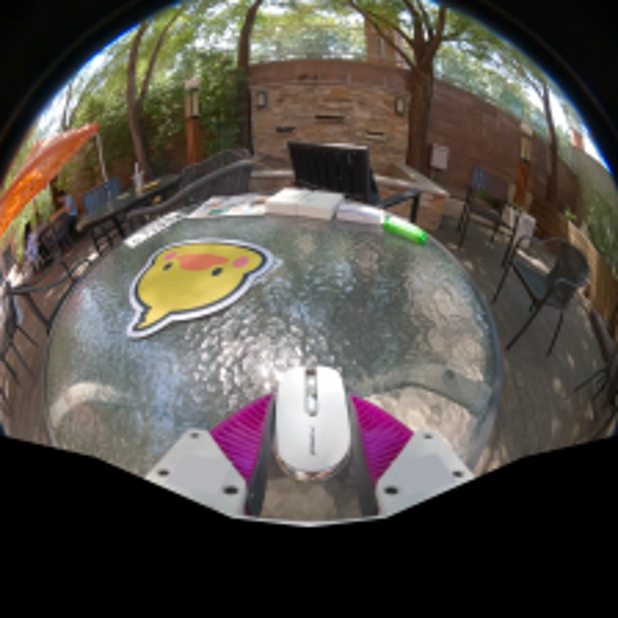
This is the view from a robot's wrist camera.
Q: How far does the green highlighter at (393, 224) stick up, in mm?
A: Its top is 22 millimetres up.
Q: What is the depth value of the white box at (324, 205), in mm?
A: Depth: 488 millimetres.
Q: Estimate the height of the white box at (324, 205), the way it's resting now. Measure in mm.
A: It stands 31 millimetres high.
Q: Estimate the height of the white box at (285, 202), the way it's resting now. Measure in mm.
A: It's 32 millimetres tall.
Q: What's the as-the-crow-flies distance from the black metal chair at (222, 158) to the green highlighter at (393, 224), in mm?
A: 2243 millimetres
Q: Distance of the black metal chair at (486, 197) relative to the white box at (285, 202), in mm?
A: That's roughly 4231 millimetres.
